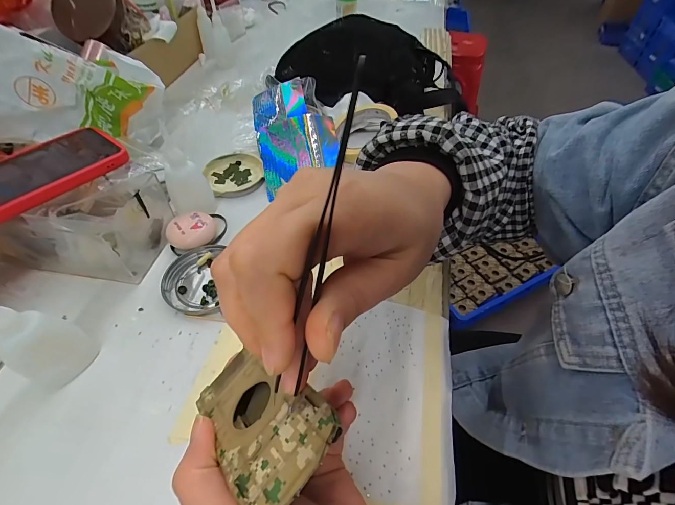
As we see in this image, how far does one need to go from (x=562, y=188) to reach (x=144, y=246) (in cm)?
38.0

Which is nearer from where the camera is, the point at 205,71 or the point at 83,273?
the point at 83,273

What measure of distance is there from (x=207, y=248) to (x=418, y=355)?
0.234 metres

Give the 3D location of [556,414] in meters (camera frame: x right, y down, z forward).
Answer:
(0.161, 0.119, 0.242)

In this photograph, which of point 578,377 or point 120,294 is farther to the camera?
point 120,294

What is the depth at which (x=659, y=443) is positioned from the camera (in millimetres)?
153

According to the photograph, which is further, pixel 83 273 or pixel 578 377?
pixel 83 273

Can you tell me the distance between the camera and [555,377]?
245 millimetres

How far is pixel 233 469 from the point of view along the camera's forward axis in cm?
14.3

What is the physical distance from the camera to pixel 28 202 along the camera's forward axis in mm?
295

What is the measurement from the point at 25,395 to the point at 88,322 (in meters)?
0.066

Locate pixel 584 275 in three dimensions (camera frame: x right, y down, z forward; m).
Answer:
(0.169, 0.016, 0.227)

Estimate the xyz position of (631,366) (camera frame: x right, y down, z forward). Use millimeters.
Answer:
(173, 67, 193)

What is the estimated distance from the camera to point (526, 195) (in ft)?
0.944

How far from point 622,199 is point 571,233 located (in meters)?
0.049

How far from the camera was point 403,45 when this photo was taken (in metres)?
0.550

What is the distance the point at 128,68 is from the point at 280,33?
2.296ft

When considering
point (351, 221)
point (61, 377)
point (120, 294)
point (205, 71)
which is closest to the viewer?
point (351, 221)

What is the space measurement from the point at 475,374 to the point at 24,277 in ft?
1.720

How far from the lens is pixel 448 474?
0.231 metres

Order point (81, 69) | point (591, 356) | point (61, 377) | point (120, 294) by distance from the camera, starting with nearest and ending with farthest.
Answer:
point (591, 356) < point (61, 377) < point (120, 294) < point (81, 69)

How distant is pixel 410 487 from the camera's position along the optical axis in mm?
223

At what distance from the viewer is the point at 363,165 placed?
0.754ft
